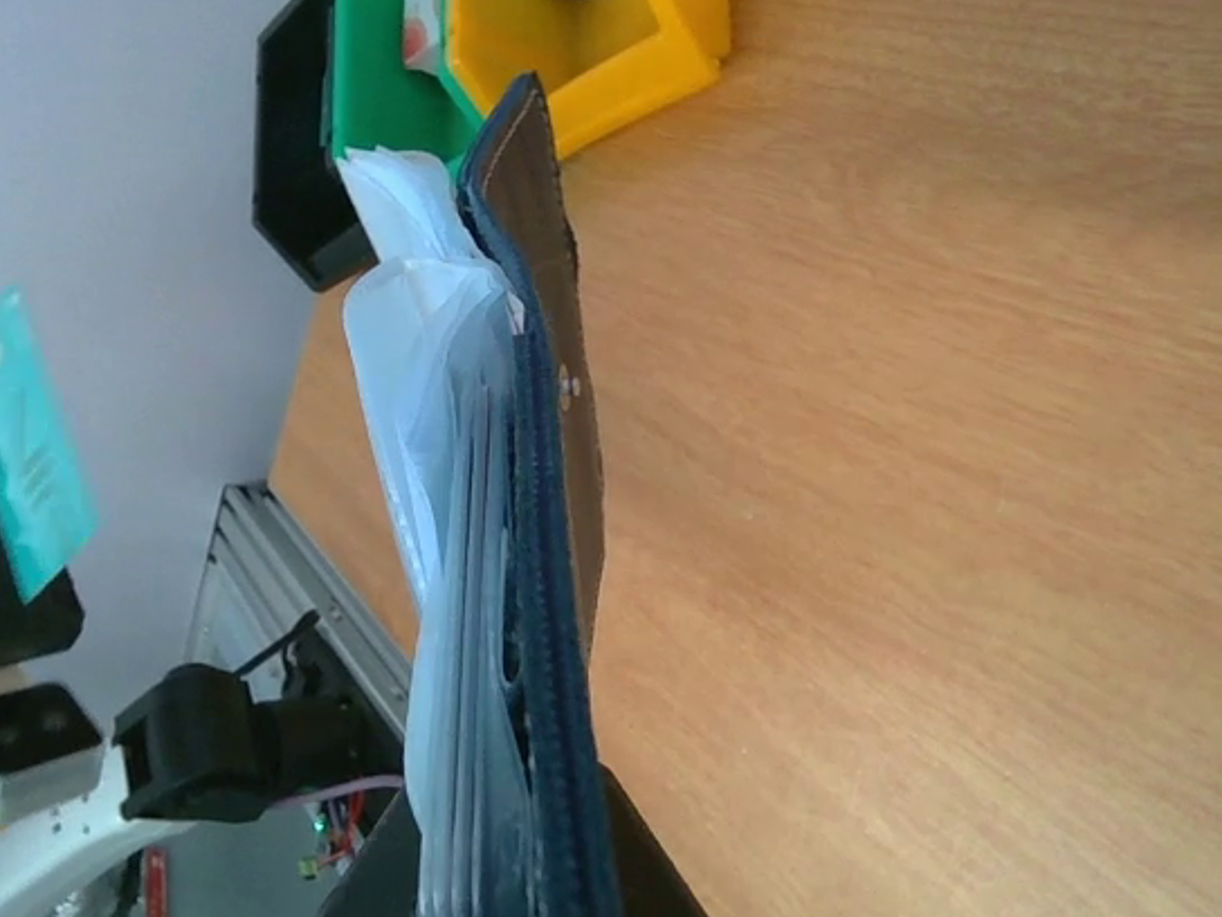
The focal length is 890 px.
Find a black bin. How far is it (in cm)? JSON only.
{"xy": [304, 214], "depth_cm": 63.3}
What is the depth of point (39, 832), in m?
0.527
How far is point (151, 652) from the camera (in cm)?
86.2
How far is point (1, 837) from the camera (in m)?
0.539
